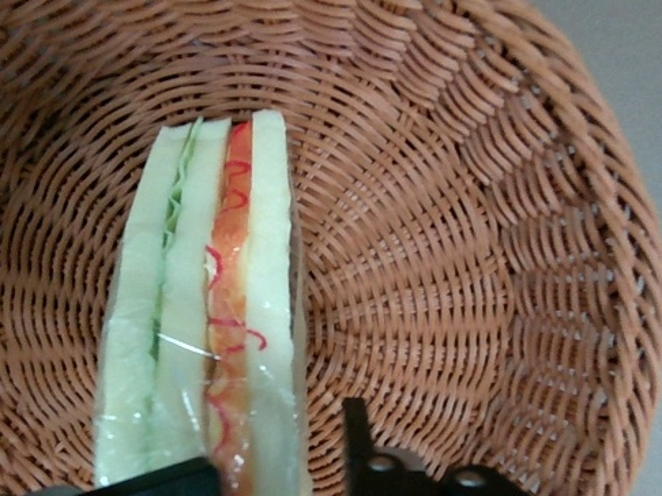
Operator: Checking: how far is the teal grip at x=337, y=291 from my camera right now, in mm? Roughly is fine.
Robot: Not in view.
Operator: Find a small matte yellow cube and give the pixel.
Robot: Not in the image.
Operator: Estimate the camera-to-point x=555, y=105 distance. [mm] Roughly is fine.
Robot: 167mm.
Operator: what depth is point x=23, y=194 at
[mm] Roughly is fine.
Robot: 214mm.
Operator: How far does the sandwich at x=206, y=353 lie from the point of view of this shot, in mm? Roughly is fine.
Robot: 150mm.
